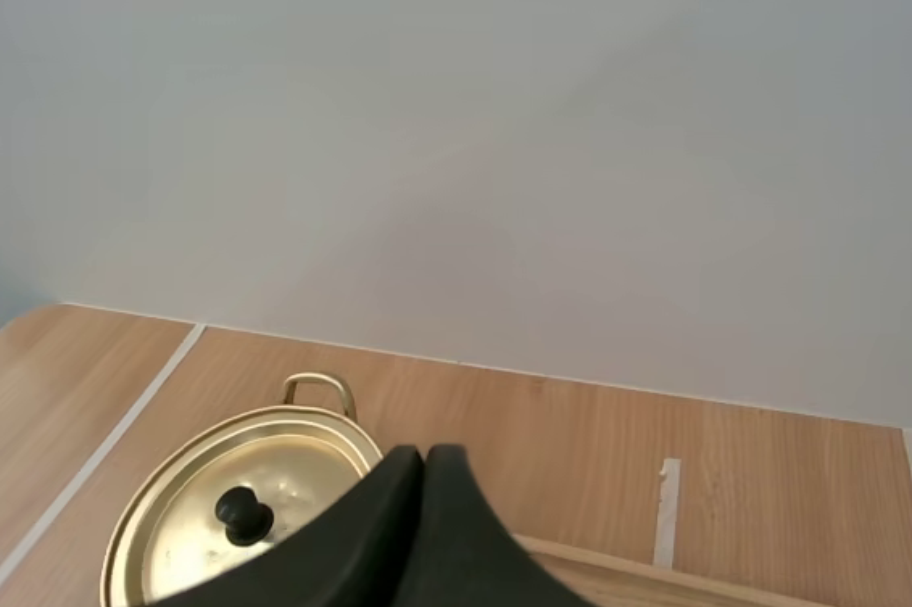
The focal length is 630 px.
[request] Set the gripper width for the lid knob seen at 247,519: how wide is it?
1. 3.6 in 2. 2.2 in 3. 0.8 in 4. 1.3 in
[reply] 4
